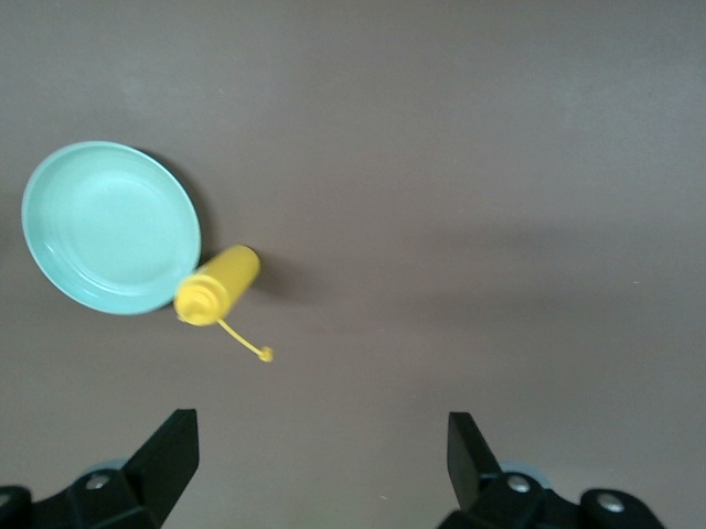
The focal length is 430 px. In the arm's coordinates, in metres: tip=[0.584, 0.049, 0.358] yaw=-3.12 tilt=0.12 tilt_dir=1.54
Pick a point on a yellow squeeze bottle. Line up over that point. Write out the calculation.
Yellow squeeze bottle: at (210, 292)
Where the gripper would land: (345, 245)
Gap right in the picture ≈ -0.116 m
Gap up in the picture ≈ -0.012 m
Picture right, in the arm's axes = (cos(yaw), sin(yaw)) = (cos(-3.12), sin(-3.12)) = (-1.000, -0.022)
Picture up, in the arm's axes = (-sin(yaw), cos(yaw)) = (0.022, -1.000)
Move = gap right × picture right + gap up × picture up = -0.116 × (-1.000, -0.022) + (-0.012) × (0.022, -1.000) = (0.116, 0.015) m
Target = tip + move = (0.584, 0.049) + (0.116, 0.015) = (0.700, 0.064) m
Distance to move = √(0.116² + 0.015²) = 0.117 m
Lined up before moving (within 0.02 m)? 0.117 ≥ 0.02, so no
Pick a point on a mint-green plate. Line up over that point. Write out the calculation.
Mint-green plate: at (111, 223)
Where the gripper would land: (345, 245)
Gap right in the picture ≈ -0.274 m
Gap up in the picture ≈ 0.032 m
Picture right, in the arm's axes = (cos(yaw), sin(yaw)) = (cos(-3.12), sin(-3.12)) = (-1.000, -0.022)
Picture up, in the arm's axes = (-sin(yaw), cos(yaw)) = (0.022, -1.000)
Move = gap right × picture right + gap up × picture up = -0.274 × (-1.000, -0.022) + 0.032 × (0.022, -1.000) = (0.275, -0.026) m
Target = tip + move = (0.584, 0.049) + (0.275, -0.026) = (0.859, 0.023) m
Distance to move = √(0.275² + (-0.026)²) = 0.276 m
Lined up before moving (within 0.02 m)? 0.276 ≥ 0.02, so no
